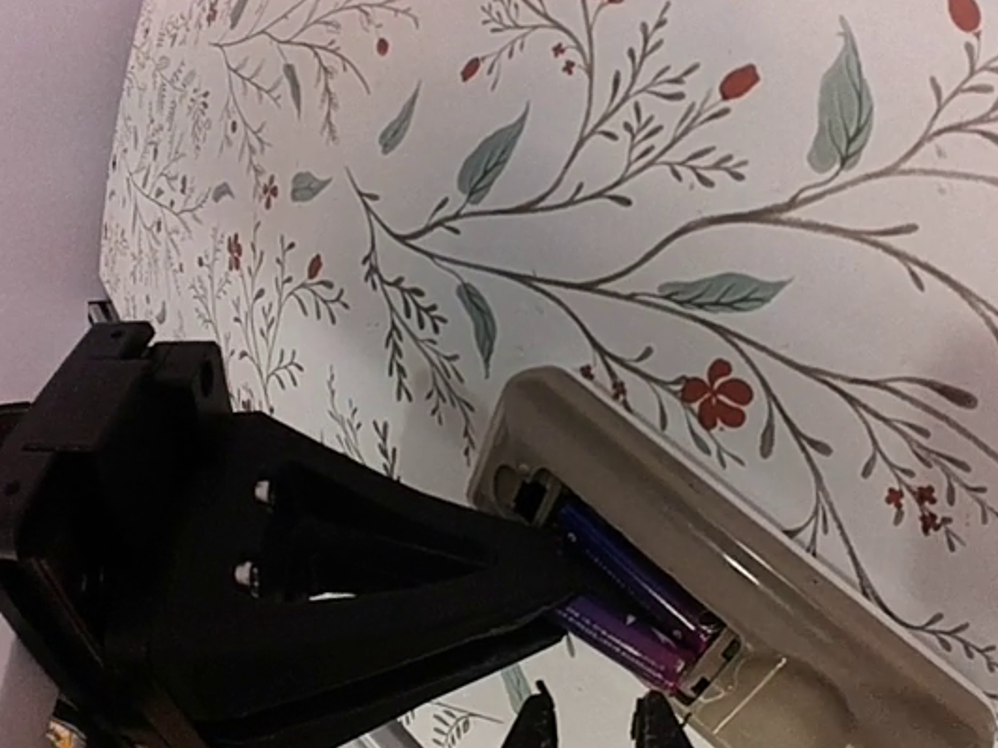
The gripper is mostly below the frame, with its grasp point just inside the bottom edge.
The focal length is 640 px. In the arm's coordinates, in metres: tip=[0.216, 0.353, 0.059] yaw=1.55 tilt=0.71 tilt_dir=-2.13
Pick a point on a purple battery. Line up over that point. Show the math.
Purple battery: at (661, 598)
Where the gripper would land: (687, 641)
Offset right in the image ≈ -0.007 m
Offset up in the image ≈ 0.008 m
Image right, in the arm's axes = (cos(yaw), sin(yaw)) = (cos(1.55), sin(1.55)) = (0.021, 1.000)
Image up, in the arm's axes = (-sin(yaw), cos(yaw)) = (-1.000, 0.021)
Move = offset right × image right + offset up × image up = -0.007 × (0.021, 1.000) + 0.008 × (-1.000, 0.021) = (-0.008, -0.007) m
New position = tip + move = (0.216, 0.353) + (-0.008, -0.007) = (0.208, 0.346) m
Distance to move = √((-0.008)² + (-0.007)²) = 0.011 m
Lined up already (within 0.02 m)? 0.011 < 0.02, so yes
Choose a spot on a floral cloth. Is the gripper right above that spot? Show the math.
Floral cloth: at (835, 205)
Where the gripper would land: (687, 641)
Offset right in the image ≈ 0.021 m
Offset up in the image ≈ 0.084 m
Image right, in the arm's axes = (cos(yaw), sin(yaw)) = (cos(1.55), sin(1.55)) = (0.021, 1.000)
Image up, in the arm's axes = (-sin(yaw), cos(yaw)) = (-1.000, 0.021)
Move = offset right × image right + offset up × image up = 0.021 × (0.021, 1.000) + 0.084 × (-1.000, 0.021) = (-0.084, 0.023) m
New position = tip + move = (0.216, 0.353) + (-0.084, 0.023) = (0.132, 0.376) m
Distance to move = √((-0.084)² + 0.023²) = 0.087 m
Lined up (within 0.02 m)? 0.087 ≥ 0.02, so no
